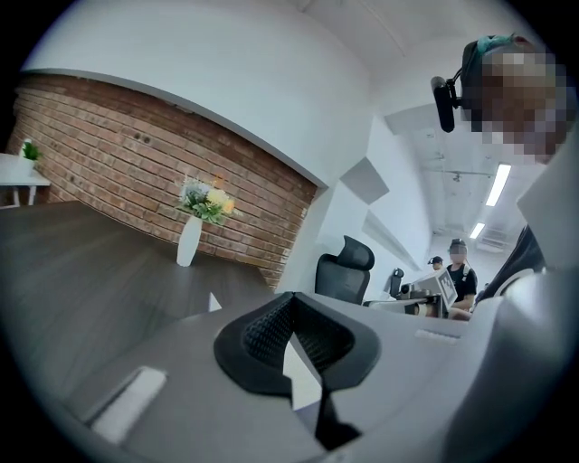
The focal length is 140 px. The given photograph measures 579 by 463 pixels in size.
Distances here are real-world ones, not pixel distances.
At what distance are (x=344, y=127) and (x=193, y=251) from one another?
1186mm

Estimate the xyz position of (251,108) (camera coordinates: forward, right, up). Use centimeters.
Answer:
(52.8, -18.8, 59.3)

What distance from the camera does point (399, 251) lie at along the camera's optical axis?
2.103 m

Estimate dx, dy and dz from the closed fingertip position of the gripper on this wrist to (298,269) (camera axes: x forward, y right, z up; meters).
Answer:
(0.727, 0.040, -0.193)

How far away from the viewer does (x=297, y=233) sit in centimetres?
94.7

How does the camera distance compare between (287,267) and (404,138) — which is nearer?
(287,267)

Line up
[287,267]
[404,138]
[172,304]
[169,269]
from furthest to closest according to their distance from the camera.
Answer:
[404,138], [287,267], [169,269], [172,304]

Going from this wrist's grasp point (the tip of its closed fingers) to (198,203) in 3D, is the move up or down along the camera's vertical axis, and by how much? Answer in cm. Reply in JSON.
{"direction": "up", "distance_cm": 15.0}

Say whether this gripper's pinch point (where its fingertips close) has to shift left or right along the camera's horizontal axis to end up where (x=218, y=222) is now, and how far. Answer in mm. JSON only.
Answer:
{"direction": "left", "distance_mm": 282}

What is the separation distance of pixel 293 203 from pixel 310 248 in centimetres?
31.0

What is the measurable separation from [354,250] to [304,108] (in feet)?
2.956

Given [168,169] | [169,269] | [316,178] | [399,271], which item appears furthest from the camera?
[399,271]

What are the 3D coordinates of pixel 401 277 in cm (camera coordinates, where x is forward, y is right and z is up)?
(217.2, 216.8, -93.0)

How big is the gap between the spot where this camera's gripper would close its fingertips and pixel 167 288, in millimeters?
443

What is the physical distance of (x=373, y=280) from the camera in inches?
70.19

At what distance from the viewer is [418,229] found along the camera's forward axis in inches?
82.69

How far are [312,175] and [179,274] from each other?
817 mm

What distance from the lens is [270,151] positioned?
2.223 ft

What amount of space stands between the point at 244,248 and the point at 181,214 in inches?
15.45

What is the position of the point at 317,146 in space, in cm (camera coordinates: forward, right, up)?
(74.2, 16.0, 49.9)

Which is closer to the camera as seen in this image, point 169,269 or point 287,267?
point 169,269

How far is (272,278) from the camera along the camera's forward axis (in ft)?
3.014

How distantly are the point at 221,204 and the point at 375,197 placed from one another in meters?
1.028

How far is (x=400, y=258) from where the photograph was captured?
2235mm

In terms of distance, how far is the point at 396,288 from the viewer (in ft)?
6.989

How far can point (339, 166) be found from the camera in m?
0.810

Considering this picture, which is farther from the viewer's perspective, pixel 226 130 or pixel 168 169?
pixel 226 130
